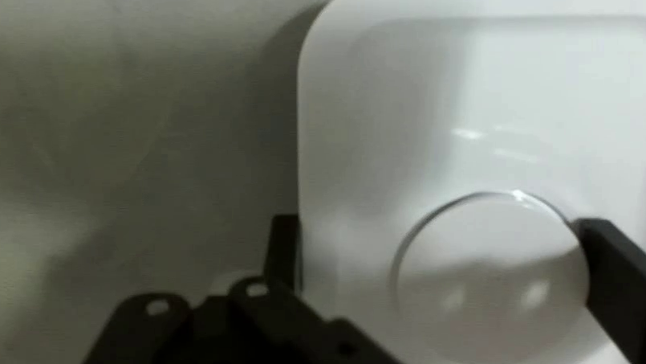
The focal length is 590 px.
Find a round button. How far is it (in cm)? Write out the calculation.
Location: (489, 272)
Endpoints: (404, 319), (578, 241)
Size in pixels = sqrt((578 - 404)^2 + (319 - 241)^2) = 191 px
True size ≈ 5.3 cm
Depth = focal length * true size / size in pixels = 590 * 5.3 / 191 = 16.4 cm
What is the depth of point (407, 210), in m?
0.165
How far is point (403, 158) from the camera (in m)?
0.161
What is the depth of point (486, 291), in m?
0.166
